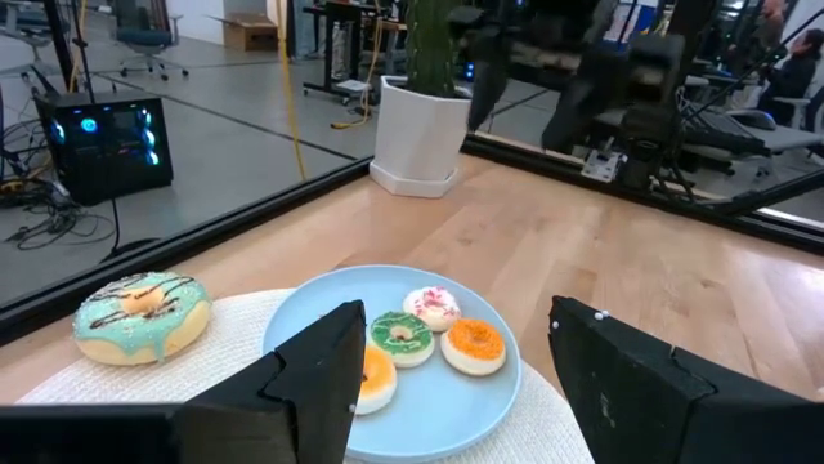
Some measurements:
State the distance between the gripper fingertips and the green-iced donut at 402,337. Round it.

22 centimetres

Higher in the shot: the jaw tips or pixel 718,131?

Pixel 718,131

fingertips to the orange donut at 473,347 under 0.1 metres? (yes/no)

No

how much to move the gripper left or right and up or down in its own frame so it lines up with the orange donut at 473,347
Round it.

3 centimetres to the right, 13 centimetres down

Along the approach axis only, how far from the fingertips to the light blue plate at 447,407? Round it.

13 centimetres

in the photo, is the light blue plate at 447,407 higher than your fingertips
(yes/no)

No

